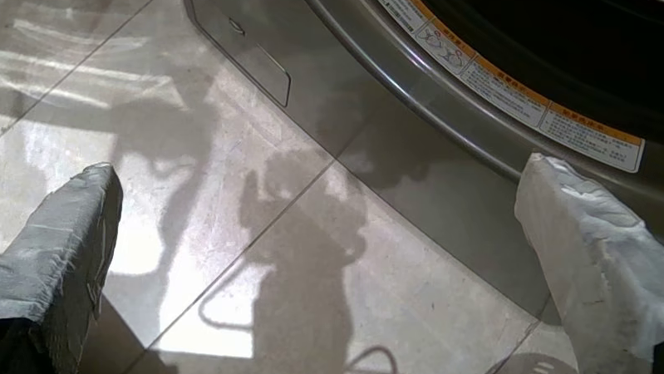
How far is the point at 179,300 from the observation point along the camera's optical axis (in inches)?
26.27

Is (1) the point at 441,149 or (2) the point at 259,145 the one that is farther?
(2) the point at 259,145

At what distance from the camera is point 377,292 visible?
70.8cm

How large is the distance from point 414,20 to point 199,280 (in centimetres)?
42.6

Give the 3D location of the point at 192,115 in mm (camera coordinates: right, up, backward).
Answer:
(-190, 97, -713)

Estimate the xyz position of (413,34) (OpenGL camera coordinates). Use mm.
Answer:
(62, 119, -429)

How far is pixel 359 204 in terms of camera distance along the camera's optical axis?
0.72m

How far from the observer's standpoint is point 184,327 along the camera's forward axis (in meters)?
0.66

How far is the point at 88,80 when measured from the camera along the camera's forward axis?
2.302ft

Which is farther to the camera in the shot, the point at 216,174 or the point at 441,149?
the point at 216,174

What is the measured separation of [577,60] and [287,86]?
33.8cm

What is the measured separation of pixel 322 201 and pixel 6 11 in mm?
510

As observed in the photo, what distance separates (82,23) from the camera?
714 mm

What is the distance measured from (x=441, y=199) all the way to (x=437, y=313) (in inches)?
8.33

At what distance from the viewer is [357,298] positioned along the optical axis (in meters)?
0.70

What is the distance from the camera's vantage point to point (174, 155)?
2.297 feet

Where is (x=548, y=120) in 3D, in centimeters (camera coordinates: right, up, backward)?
(15.6, 4.9, -40.8)

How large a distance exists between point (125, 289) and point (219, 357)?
5.80 inches

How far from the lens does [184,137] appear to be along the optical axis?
70.6cm

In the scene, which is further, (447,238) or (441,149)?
(447,238)

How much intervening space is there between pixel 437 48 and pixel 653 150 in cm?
16.2
